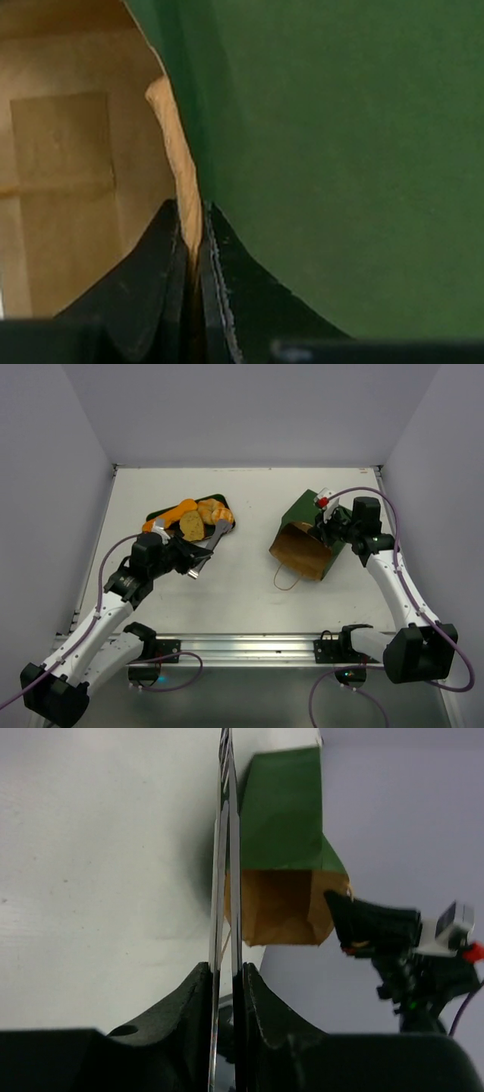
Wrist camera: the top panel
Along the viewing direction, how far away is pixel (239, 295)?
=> Approximately 9.2 centimetres
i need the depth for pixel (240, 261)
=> Approximately 10.7 centimetres
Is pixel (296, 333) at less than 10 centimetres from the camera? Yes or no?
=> Yes
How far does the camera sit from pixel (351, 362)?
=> Approximately 3.5 centimetres
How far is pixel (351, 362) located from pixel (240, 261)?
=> Approximately 7.3 centimetres
